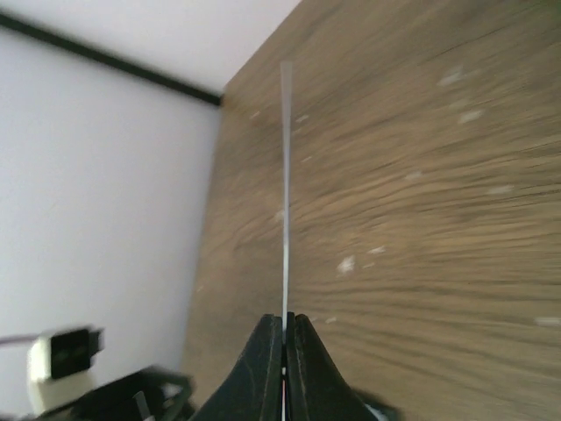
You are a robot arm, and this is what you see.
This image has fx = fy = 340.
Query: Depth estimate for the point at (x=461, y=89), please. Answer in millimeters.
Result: 272 mm
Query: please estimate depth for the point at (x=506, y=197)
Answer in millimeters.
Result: 226 mm
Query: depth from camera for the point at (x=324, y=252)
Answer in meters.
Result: 0.382 m
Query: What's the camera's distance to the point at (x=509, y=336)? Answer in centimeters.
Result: 20.8 cm
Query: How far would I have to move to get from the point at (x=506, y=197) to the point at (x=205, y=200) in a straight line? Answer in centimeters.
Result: 66.5 cm
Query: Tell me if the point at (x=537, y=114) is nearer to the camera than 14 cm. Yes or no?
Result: no
